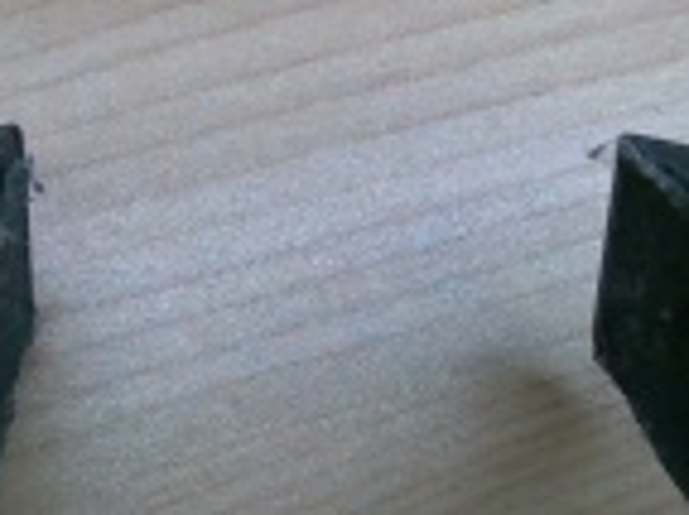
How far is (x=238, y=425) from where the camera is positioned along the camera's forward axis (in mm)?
107

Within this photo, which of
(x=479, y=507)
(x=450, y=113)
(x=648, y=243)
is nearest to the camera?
(x=648, y=243)

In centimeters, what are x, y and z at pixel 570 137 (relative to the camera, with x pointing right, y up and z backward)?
(2.7, 1.5, -13.2)

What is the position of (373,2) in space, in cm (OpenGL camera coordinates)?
(0.4, 3.3, -13.5)

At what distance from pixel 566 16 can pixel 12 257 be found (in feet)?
0.276

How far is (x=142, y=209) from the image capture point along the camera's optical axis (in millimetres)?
115

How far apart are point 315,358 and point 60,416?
2.7 cm

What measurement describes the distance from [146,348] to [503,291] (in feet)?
0.132

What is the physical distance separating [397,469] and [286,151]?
0.038 meters

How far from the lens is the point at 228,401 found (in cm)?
10.8

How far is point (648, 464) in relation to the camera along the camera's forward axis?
115 millimetres

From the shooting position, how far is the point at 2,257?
0.085 metres

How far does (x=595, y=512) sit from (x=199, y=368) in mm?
42

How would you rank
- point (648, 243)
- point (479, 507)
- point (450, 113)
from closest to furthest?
point (648, 243)
point (479, 507)
point (450, 113)

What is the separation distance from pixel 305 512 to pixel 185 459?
1.3cm

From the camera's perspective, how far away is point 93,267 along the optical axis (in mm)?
111

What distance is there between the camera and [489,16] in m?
0.138

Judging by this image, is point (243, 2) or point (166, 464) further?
point (243, 2)

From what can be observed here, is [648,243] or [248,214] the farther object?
[248,214]

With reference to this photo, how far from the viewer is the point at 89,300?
11.0cm

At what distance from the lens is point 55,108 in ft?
0.389

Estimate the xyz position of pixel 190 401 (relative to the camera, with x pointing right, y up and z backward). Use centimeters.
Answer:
(-1.6, -1.5, -10.7)
